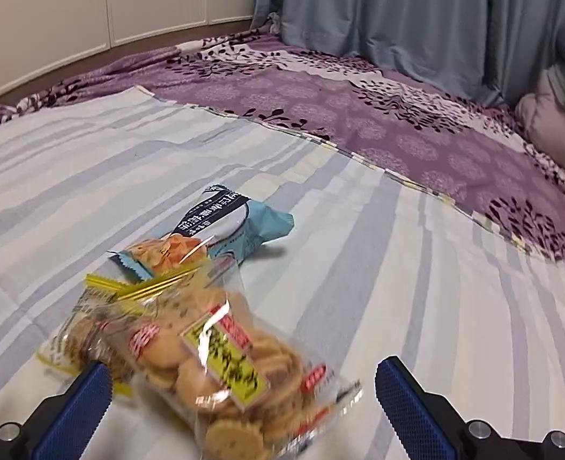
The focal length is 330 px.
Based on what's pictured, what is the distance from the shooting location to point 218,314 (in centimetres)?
11.8

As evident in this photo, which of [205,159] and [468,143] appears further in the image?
[468,143]

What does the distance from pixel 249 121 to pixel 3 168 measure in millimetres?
406

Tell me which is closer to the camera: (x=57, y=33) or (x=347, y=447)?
(x=347, y=447)

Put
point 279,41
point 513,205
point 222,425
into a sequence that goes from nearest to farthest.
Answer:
point 222,425 < point 513,205 < point 279,41

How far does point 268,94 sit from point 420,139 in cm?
35.4

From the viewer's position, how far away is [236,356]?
11.1cm

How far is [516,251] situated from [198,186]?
46.9 centimetres

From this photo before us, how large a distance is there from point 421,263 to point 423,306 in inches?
2.03

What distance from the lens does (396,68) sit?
114.7 centimetres

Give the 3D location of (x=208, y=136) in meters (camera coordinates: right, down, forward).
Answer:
(-0.111, -0.147, 0.493)

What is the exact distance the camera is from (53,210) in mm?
243

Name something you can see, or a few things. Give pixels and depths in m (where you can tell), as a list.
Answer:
- striped sheet (433, 289): 0.236 m
- clear biscuit bag (235, 380)
- blue waffle packet (235, 225): 0.198 m
- yellow-edged packet (74, 337): 0.130 m

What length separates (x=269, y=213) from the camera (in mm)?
216

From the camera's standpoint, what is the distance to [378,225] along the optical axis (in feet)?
0.967

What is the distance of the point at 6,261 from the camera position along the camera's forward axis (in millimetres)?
185

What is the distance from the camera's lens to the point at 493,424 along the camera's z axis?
0.146 metres

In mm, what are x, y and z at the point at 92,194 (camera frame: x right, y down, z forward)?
(-174, -37, 270)
